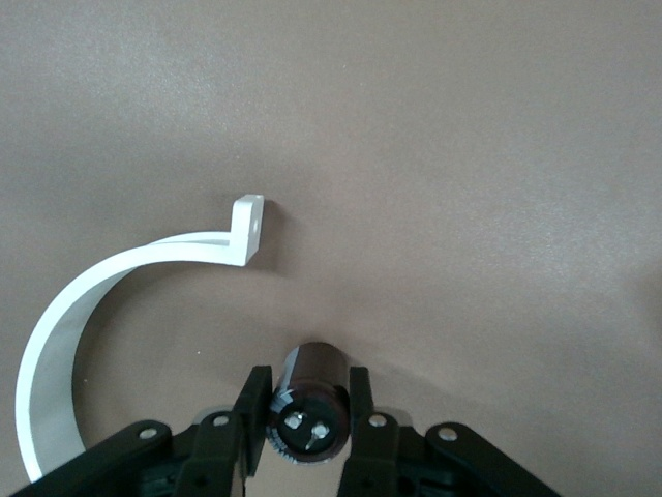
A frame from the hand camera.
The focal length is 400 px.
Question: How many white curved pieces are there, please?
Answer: Just one.

Question: How much more distant from the viewpoint is point (411, 164) than point (399, 436)? Reply in plain English.
Answer: 2.0 inches farther.

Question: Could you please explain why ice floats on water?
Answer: Ice floats because water expands as it freezes, making ice less dense than liquid water.

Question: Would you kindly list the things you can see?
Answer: I can see a white curved bracket, a dark brown cylinder with two metal terminals, and black gripper fingers, all against a plain greyish-brown surface.

Question: Could you estimate how far the capacitor @ (310, 426) is from the camera? Reply in plain English.
Answer: About 5.2 inches.

Question: is point (64, 443) closer than 20 inches to the camera
Reply YES or NO.
Answer: YES

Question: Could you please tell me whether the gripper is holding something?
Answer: Yes, it is.

